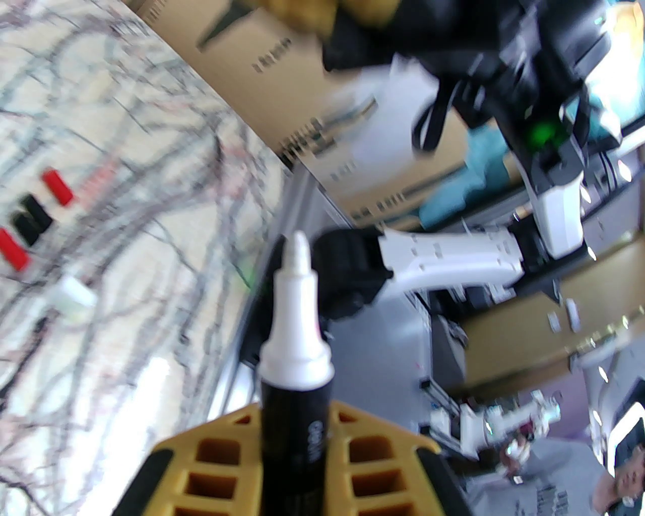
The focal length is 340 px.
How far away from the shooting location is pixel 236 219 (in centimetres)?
42.4

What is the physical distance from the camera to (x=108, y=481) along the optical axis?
0.178 meters

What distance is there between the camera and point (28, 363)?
6.85 inches

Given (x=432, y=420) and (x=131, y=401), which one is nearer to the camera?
(x=131, y=401)

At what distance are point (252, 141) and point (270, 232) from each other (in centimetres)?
16.6

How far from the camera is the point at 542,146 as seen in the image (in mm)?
160

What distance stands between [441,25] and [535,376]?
3.486 m

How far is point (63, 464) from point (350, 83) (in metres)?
0.629

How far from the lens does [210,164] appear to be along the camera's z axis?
16.76 inches

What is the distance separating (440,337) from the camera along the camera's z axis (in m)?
2.489

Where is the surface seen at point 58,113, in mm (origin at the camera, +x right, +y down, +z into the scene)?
(-248, -141, 262)

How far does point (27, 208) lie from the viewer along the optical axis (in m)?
0.209

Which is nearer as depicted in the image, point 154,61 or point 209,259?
point 209,259

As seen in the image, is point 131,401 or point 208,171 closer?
point 131,401

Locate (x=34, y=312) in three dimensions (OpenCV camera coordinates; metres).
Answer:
(-0.201, 0.050, 0.194)

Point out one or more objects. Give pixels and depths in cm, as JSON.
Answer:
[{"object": "black-barrelled pen", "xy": [297, 352], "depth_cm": 5.3}]

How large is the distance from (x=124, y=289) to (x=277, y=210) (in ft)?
0.932

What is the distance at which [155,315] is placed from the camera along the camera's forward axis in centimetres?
28.6
